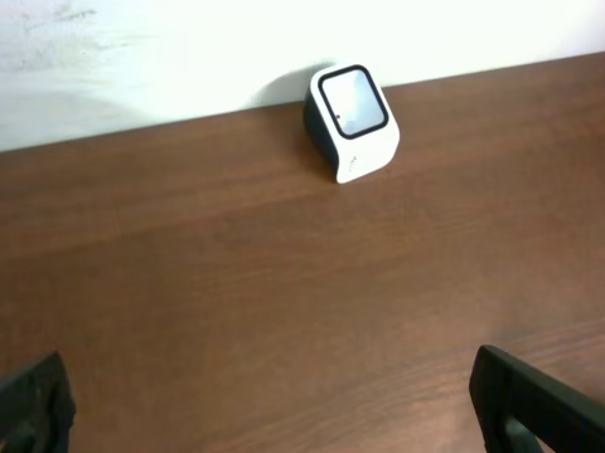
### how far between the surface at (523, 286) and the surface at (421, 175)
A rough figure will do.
I get 187mm.

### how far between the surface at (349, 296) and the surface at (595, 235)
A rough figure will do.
I get 355mm.

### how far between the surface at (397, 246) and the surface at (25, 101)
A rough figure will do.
I get 468mm.

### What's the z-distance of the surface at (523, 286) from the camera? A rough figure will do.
Looks like 520mm.

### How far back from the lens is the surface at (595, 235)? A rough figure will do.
Roughly 571mm from the viewpoint.

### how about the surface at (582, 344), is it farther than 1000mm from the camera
No

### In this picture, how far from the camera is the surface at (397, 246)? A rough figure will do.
I'd estimate 517mm.

